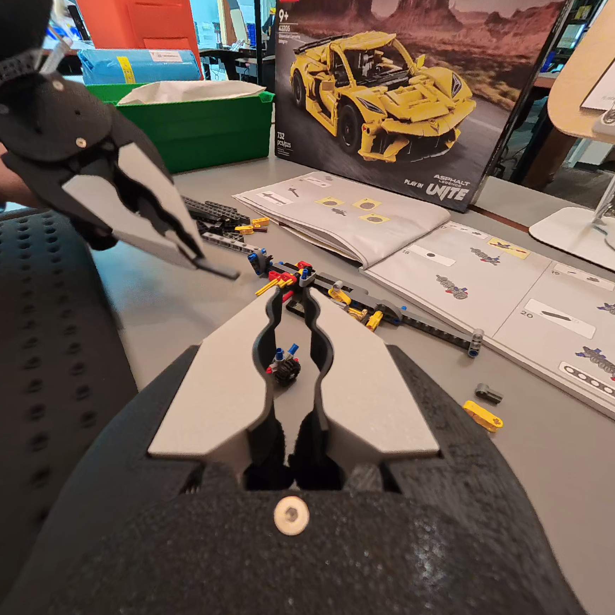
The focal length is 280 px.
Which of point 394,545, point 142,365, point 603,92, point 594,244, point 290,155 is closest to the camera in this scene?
point 394,545

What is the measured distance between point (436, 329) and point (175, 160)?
496 millimetres

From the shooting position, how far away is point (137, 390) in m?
0.19

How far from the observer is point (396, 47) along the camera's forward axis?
1.300 ft

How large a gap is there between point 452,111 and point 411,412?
45.6 cm

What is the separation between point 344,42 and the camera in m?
0.43

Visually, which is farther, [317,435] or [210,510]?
[317,435]

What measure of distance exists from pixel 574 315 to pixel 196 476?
355 mm

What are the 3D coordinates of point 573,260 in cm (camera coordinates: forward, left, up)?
(36.1, -32.2, 5.5)

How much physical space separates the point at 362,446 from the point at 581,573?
175 millimetres

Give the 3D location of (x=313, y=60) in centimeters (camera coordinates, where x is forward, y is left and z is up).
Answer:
(46.6, -0.8, 38.6)

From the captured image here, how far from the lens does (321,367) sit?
0.353ft

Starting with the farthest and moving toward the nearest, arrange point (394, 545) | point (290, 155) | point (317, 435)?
1. point (290, 155)
2. point (317, 435)
3. point (394, 545)

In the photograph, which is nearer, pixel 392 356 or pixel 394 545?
pixel 394 545

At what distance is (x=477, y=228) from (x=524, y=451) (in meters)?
0.32

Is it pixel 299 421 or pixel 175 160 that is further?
pixel 175 160

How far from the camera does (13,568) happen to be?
110 mm

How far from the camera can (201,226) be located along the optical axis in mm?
358

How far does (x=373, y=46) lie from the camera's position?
1.347 feet

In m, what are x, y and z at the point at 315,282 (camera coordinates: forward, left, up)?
(0.285, -0.007, 0.023)

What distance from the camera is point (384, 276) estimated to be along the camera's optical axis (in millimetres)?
307

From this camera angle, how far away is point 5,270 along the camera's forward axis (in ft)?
0.83

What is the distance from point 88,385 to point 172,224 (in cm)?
13.8
